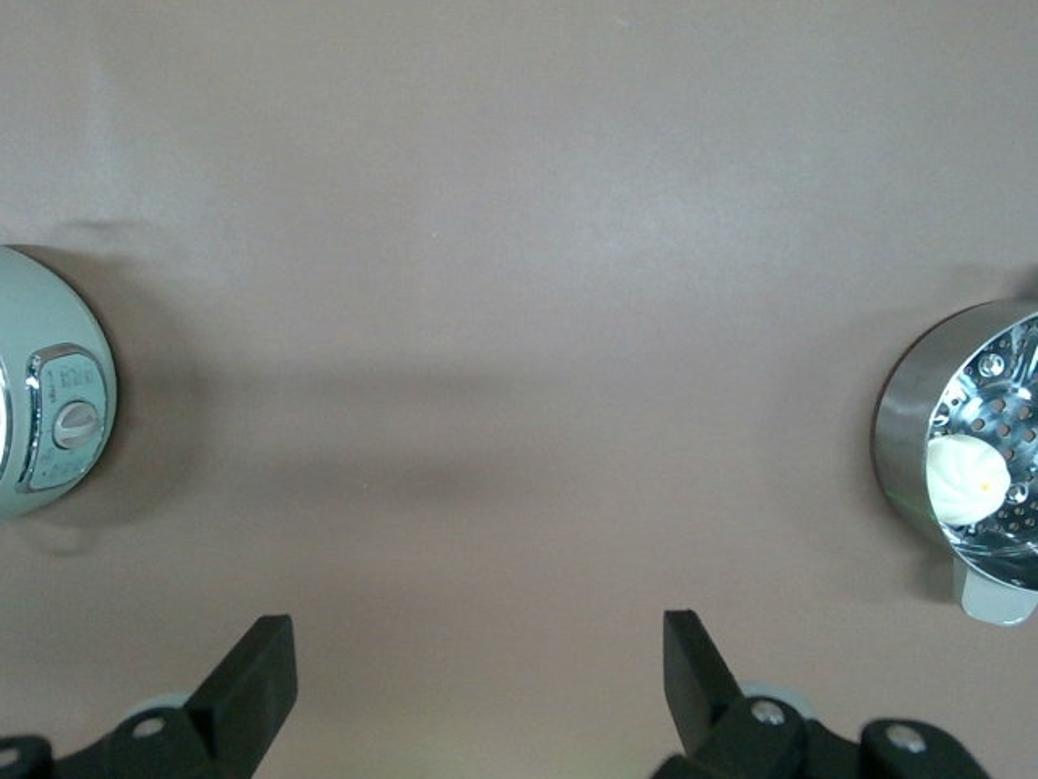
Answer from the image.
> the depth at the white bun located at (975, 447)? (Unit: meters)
around 0.535 m
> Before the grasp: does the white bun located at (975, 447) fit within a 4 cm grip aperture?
no
